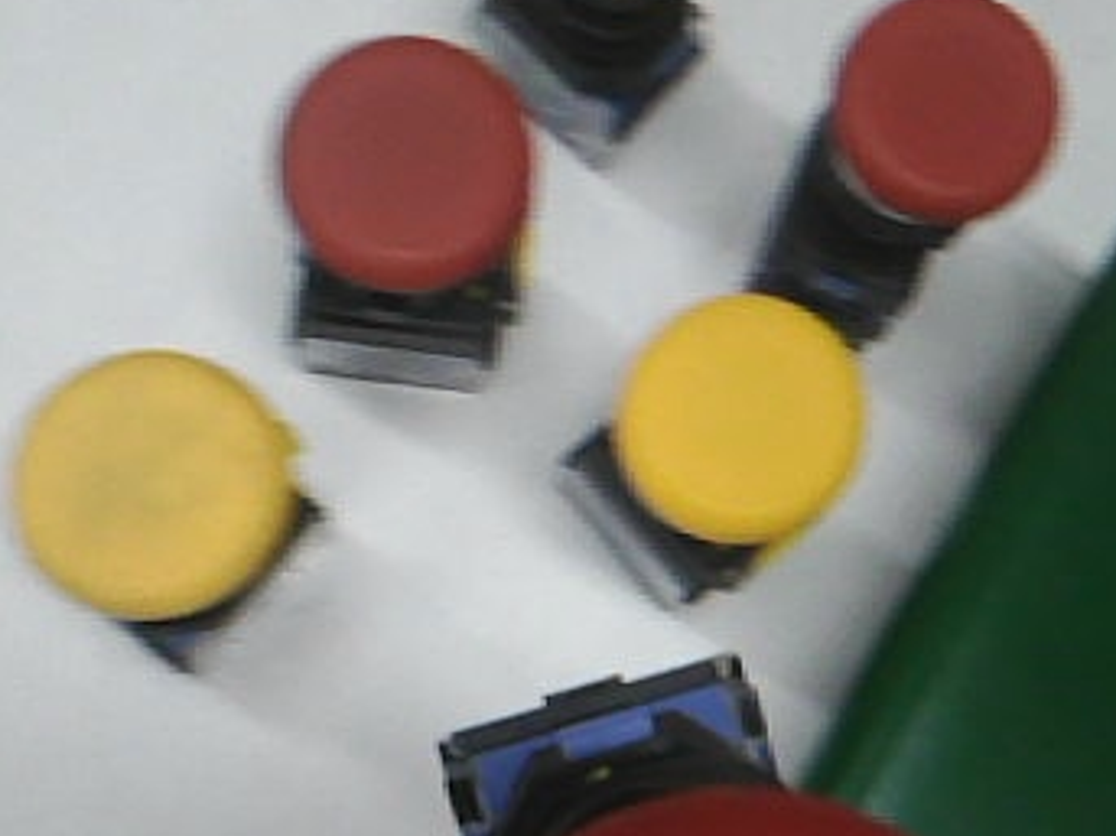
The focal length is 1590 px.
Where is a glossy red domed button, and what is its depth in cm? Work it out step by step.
Position in the image: (408, 161)
Opposite edges: (406, 37), (406, 291)
Span in pixels = 291 − 37 = 254 px
Physical span ≈ 3.7 cm
Distance = focal length × physical span ÷ span in pixels = 1590 × 3.7 ÷ 254 = 23.2 cm
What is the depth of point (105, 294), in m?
0.296
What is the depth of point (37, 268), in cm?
29.4
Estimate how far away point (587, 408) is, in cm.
31.0
